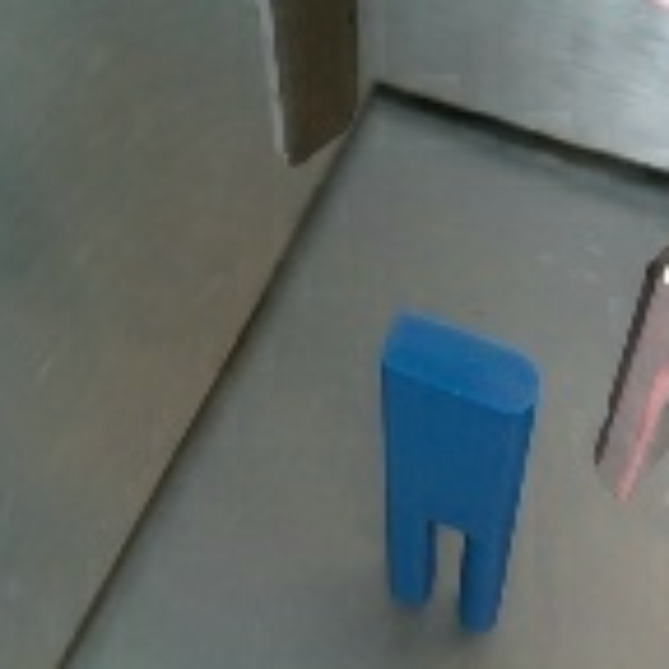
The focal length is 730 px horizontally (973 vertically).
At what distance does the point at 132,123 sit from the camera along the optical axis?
29.8cm

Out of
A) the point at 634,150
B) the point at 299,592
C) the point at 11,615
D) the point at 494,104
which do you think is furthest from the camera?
the point at 494,104

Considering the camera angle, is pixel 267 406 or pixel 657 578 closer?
pixel 657 578

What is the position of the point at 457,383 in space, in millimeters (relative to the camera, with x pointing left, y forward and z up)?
(-30, 177, -9)

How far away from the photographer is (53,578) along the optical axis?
0.25m

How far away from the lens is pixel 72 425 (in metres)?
0.26

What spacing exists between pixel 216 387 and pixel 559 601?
0.15 meters

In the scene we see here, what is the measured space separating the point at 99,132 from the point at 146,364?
0.222 feet

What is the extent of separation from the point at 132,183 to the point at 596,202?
0.21 metres

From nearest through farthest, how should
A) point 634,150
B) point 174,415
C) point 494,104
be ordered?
point 174,415
point 634,150
point 494,104

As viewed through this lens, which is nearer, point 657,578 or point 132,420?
point 657,578

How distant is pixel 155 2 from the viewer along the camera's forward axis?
0.32m

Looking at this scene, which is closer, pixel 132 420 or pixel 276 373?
pixel 132 420

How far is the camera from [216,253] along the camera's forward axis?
1.028 feet

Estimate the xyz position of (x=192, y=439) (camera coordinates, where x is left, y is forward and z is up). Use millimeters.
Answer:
(56, 299, -32)

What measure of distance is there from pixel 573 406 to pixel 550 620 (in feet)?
0.24

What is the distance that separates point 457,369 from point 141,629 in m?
0.15

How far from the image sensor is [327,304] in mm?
330

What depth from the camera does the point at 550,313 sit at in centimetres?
31.8

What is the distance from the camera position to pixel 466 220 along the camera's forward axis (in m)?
0.35

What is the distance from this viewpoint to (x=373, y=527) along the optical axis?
0.27 metres

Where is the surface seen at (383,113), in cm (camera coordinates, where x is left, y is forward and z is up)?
(-2.7, 39.4, 8.7)

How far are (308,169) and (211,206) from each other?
59 millimetres
